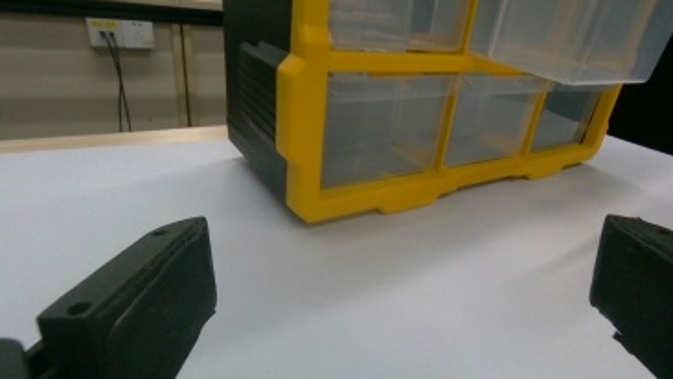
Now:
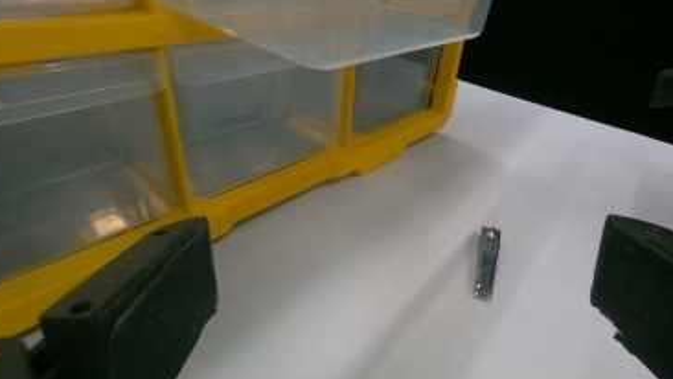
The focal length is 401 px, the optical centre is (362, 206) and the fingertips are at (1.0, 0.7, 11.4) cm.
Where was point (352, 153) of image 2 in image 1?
[528, 161]
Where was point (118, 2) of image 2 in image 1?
[450, 49]
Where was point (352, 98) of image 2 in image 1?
[536, 124]
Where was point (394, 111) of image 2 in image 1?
[554, 141]
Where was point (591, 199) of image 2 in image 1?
out of view
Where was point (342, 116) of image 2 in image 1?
[526, 135]
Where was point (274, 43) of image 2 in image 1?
[535, 70]
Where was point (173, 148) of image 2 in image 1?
[444, 130]
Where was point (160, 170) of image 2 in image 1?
[425, 145]
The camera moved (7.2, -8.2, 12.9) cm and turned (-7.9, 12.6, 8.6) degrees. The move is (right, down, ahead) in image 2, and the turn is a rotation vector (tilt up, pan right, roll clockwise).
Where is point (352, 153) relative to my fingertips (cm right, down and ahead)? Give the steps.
Match in image 1: (528, 161)
Lens distortion: small
With the camera's turn undone = (528, 161) rotated by (7.9, -12.6, -8.6) degrees = (423, 91)
Parallax in x = 423 - 352 = 71 px
Pixels from centre = 423 - 362 = 61 px
Depth = (focal length * move right - pixels from centre * move ahead) / parallax = (401 * 7.2 - 61 * 12.9) / 71 = (2887.2 - 786.9) / 71 = 2100.3 / 71 = 29.6 cm
Right of the camera = (x - centre x) * depth / focal length = (352 - 362) * 29.6 / 401 = -0.7 cm
Down from the camera = (y - centre y) * depth / focal length = (153 - 206) * 29.6 / 401 = -3.9 cm
Offset = (right, down, depth) - fingertips = (-0.7, -3.9, 29.6) - (1.0, 0.7, 11.4) = (-1.7, -4.6, 18.2) cm
Between the fingers? no
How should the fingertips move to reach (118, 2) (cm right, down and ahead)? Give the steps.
Match in image 1: (450, 49)
Lens distortion: small
With the camera's turn undone = (450, 49) rotated by (7.9, -12.6, -8.6) degrees = (334, -21)
Parallax in x = 334 - 118 = 216 px
Pixels from centre = 334 - 362 = -28 px
Depth = (focal length * move right - pixels from centre * move ahead) / parallax = (401 * 7.2 - (-28) * 12.9) / 216 = (2887.2 - (-361.2)) / 216 = 3248.4 / 216 = 15.0 cm
Right of the camera = (x - centre x) * depth / focal length = (118 - 362) * 15.0 / 401 = -9.1 cm
Down from the camera = (y - centre y) * depth / focal length = (2 - 206) * 15.0 / 401 = -7.6 cm
Offset = (right, down, depth) - fingertips = (-9.1, -7.6, 15.0) - (1.0, 0.7, 11.4) = (-10.1, -8.3, 3.6) cm
Between the fingers? no
